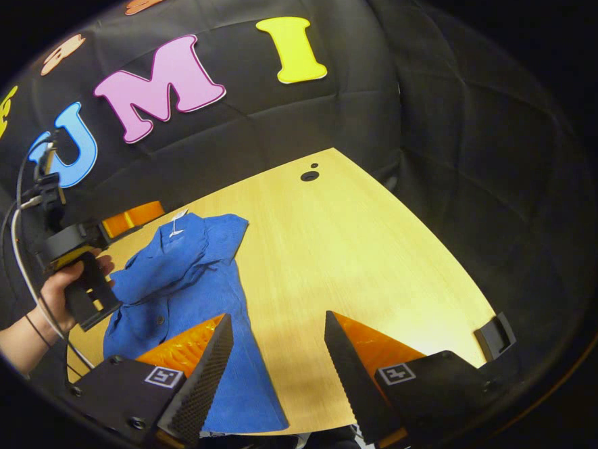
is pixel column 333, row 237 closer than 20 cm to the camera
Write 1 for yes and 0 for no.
0

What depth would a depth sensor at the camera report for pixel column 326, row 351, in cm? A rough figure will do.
The estimated depth of pixel column 326, row 351 from the camera is 24 cm.

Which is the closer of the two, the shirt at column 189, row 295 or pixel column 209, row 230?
The nearer to the camera, of the shirt at column 189, row 295 and pixel column 209, row 230, is the shirt at column 189, row 295.

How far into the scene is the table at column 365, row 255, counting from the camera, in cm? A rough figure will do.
The range from the camera to the table at column 365, row 255 is 36 cm.

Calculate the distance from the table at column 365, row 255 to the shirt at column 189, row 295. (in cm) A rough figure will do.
The real-world distance between the table at column 365, row 255 and the shirt at column 189, row 295 is approximately 35 cm.

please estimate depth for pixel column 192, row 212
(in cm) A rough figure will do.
From where the picture was taken, pixel column 192, row 212 is about 67 cm away.

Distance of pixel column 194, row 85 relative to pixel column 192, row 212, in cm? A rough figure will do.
Pixel column 192, row 212 and pixel column 194, row 85 sit about 47 cm from each other.

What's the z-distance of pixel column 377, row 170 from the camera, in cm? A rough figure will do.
As far as I can tell, pixel column 377, row 170 is 86 cm from the camera.

